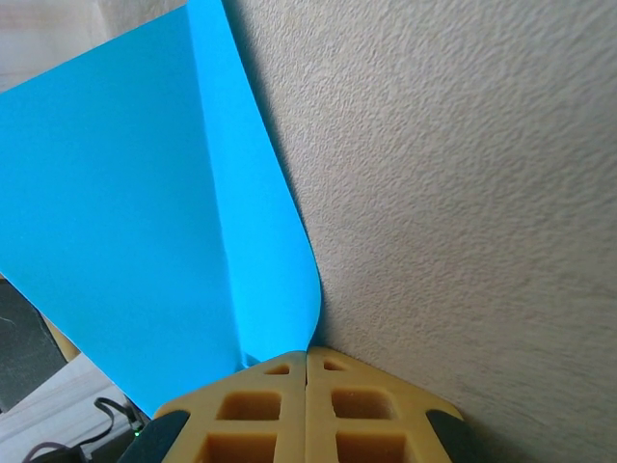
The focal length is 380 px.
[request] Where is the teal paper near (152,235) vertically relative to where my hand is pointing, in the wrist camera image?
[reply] up by 2.6 centimetres
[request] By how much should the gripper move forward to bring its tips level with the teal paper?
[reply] 1.9 centimetres
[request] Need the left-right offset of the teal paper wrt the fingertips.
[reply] left by 4.1 centimetres
